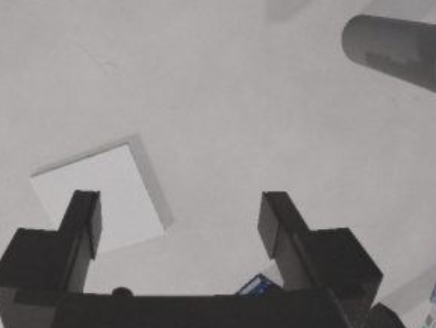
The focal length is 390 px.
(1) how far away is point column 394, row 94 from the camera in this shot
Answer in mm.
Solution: 221
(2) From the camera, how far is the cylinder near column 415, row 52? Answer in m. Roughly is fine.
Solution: 0.14
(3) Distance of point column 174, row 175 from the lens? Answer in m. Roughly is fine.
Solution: 0.21
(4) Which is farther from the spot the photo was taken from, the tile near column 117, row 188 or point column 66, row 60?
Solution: tile near column 117, row 188
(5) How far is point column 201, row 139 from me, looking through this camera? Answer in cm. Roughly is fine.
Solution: 21
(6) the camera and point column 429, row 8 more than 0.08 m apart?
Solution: Yes
